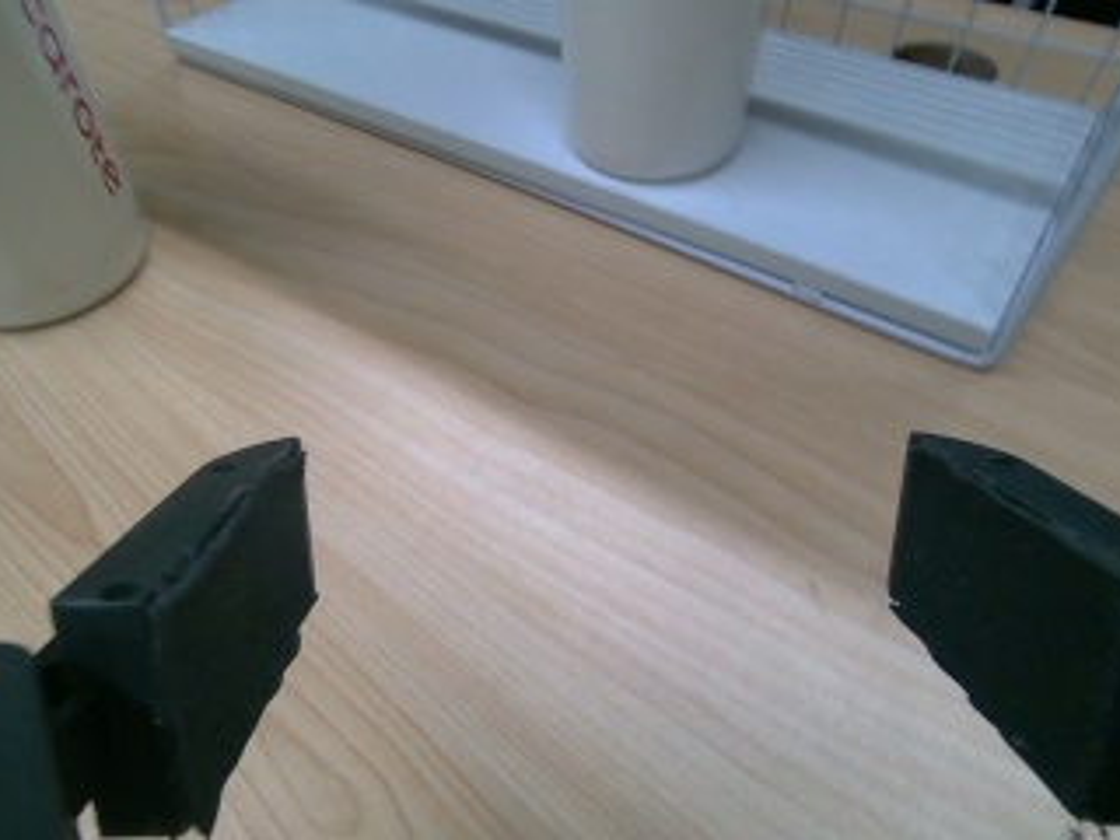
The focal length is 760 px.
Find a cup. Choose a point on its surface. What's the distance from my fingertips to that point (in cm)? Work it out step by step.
Where the fingertips would meet: pixel (597, 463), depth ≈ 11.2 cm
Cup: pixel (659, 54), depth ≈ 23.2 cm
Forward = object depth − fingertip depth = 23.2 − 11.2 = 12.0 cm
Right of the fingertips ≈ 2.9 cm
Down from the fingertips ≈ -11.8 cm
Straight-line distance = √(forward² + right² + down²) = √(12.0² + 2.9² + (-11.8)²) = 17.1 cm
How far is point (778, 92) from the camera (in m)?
0.310
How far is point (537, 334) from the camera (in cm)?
24.4
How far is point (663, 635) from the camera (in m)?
0.178
